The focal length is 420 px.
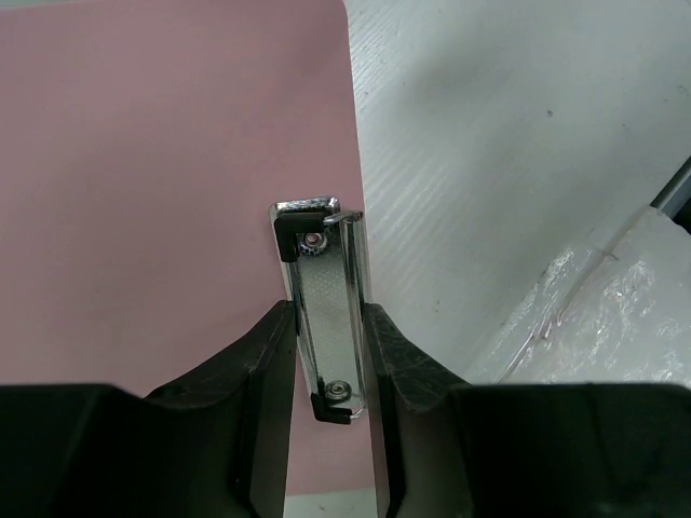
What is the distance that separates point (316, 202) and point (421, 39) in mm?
138

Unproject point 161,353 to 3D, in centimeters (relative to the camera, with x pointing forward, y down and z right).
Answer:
(15.4, 3.2, -6.9)

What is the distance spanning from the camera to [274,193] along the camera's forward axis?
0.152 metres

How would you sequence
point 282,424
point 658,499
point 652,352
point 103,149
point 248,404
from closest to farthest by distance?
point 658,499
point 248,404
point 282,424
point 103,149
point 652,352

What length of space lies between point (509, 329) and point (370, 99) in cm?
14.3

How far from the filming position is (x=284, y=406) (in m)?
0.108

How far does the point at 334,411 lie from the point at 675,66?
0.255 metres

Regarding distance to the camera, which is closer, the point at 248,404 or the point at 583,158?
the point at 248,404

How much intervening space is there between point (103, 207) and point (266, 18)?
88 mm

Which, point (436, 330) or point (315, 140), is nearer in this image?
point (315, 140)

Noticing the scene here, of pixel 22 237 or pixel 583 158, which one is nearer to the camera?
pixel 22 237

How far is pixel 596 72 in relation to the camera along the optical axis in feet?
0.746

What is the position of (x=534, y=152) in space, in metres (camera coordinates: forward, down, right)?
(0.225, -0.060, 0.100)

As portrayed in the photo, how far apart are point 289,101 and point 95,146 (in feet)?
0.230

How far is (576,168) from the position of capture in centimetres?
22.5

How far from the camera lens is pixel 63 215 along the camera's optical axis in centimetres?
14.9

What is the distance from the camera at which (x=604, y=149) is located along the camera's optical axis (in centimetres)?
22.5

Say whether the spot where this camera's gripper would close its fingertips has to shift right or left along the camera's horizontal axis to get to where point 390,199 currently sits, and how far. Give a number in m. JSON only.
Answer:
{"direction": "right", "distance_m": 0.028}

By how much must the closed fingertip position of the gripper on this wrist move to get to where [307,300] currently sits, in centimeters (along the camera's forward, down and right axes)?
(0.3, -0.3, -0.9)

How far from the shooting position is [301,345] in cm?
15.6

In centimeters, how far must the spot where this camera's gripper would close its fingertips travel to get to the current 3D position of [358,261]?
2.0

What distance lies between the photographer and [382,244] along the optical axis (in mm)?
223

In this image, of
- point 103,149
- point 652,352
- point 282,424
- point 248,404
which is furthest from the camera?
point 652,352

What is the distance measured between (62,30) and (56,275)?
85 millimetres

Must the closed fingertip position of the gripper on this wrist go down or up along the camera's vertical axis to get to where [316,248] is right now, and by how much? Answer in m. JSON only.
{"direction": "up", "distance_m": 0.022}

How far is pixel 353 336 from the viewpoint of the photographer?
0.156m

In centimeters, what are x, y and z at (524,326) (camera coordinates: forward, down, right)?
(22.1, 3.2, 9.2)
